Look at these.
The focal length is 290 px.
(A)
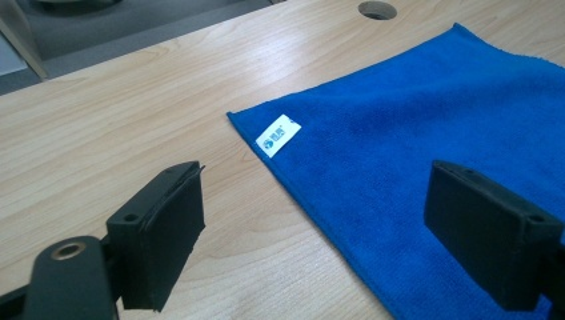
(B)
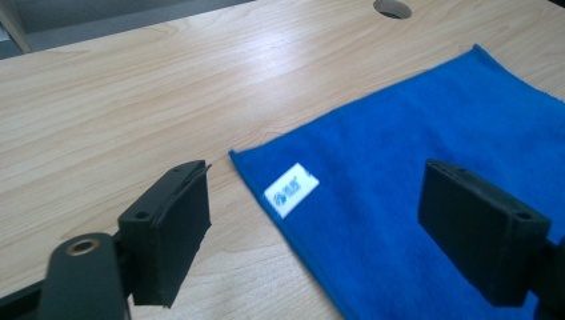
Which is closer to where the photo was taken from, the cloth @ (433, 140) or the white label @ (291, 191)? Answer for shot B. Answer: white label
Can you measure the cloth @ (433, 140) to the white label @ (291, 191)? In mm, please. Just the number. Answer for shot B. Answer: 127
